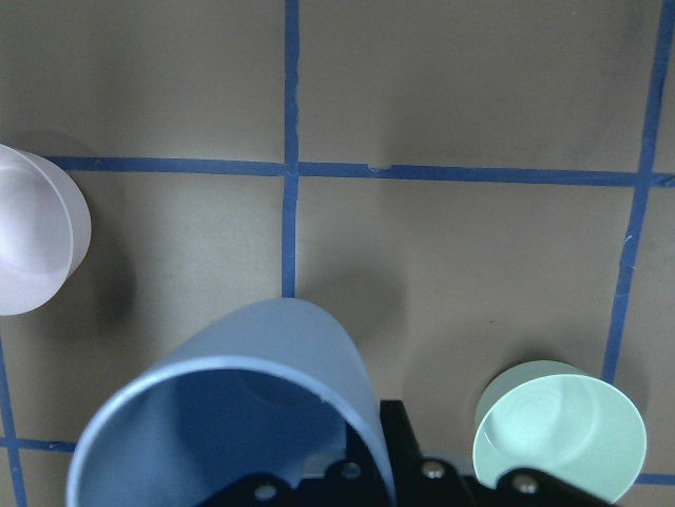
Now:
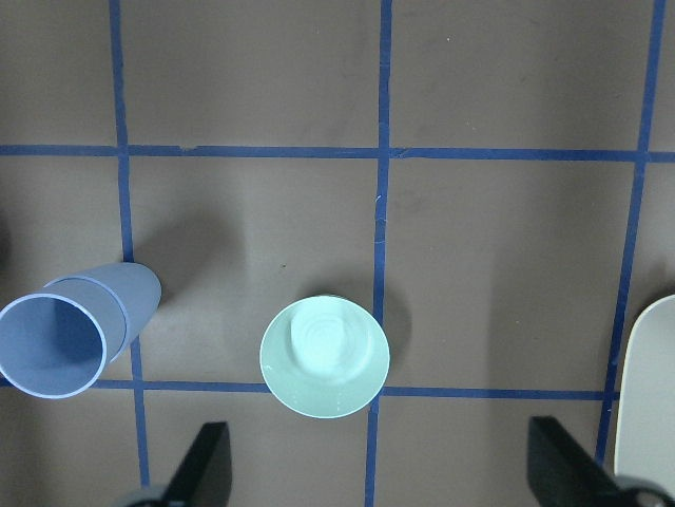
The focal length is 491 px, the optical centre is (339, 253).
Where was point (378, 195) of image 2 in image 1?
[628, 235]
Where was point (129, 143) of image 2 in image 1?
[300, 159]
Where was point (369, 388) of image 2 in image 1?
[605, 484]
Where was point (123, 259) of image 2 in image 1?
hidden
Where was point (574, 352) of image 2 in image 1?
out of view
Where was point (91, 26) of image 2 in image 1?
[260, 0]
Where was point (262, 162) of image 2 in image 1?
[477, 188]
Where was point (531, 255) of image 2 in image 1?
out of view
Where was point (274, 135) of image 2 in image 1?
[498, 153]
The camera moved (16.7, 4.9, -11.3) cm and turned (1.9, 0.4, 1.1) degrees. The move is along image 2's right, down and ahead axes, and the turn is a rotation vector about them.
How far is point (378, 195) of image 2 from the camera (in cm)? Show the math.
In image 1: (628, 235)
Lens distortion: small
Corrected for the turn = (628, 235) rotated by (-1.9, -0.4, -1.1) degrees = (623, 246)
Disparity in x = 623 - 378 = 245 px
Pixels from centre = 623 - 339 = 284 px
Depth = (focal length * move right - pixels from centre * move ahead) / disparity = (491 * 16.7 - 284 * (-11.3)) / 245 = (8199.7 - (-3209.2)) / 245 = 11408.9 / 245 = 46.6 cm
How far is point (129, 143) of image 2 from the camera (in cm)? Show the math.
In image 1: (300, 159)
Lens distortion: small
Corrected for the turn = (300, 159) rotated by (-1.9, -0.4, -1.1) degrees = (295, 177)
Disparity in x = 295 - 129 = 166 px
Pixels from centre = 295 - 339 = -44 px
Depth = (focal length * move right - pixels from centre * move ahead) / disparity = (491 * 16.7 - (-44) * (-11.3)) / 166 = (8199.7 - 497.2) / 166 = 7702.5 / 166 = 46.4 cm
